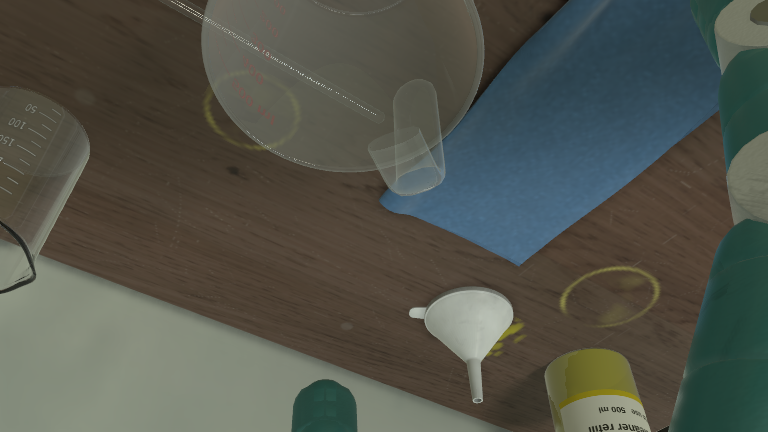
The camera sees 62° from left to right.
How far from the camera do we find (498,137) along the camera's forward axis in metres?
0.383

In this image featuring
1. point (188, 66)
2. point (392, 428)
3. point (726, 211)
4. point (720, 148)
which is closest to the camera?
point (188, 66)

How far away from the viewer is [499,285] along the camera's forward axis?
48.1 cm

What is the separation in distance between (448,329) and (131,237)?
237 mm

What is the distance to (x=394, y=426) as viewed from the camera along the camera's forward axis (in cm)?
55.8

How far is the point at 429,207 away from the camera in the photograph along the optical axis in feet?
1.385

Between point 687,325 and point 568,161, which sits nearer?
point 568,161

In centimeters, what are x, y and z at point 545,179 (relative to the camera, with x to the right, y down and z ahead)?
(10.2, -2.3, 40.6)

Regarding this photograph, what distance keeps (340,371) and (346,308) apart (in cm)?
8.8

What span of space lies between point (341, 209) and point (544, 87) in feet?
0.498

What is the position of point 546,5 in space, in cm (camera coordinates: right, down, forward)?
(8.3, -10.7, 32.8)

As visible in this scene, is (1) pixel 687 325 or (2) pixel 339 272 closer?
(2) pixel 339 272

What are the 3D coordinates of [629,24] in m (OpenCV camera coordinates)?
(0.127, -0.099, 0.332)

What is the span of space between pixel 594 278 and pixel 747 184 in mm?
421

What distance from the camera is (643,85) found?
358mm

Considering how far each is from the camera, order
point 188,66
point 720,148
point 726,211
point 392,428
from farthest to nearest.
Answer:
point 392,428
point 726,211
point 720,148
point 188,66

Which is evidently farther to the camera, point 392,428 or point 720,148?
point 392,428

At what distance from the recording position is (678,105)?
367mm

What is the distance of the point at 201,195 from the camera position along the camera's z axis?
0.419 m

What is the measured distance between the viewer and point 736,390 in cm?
5.8

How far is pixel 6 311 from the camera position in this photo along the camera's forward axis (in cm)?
42.6

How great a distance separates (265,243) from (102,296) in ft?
0.433

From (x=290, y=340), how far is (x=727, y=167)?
475 millimetres
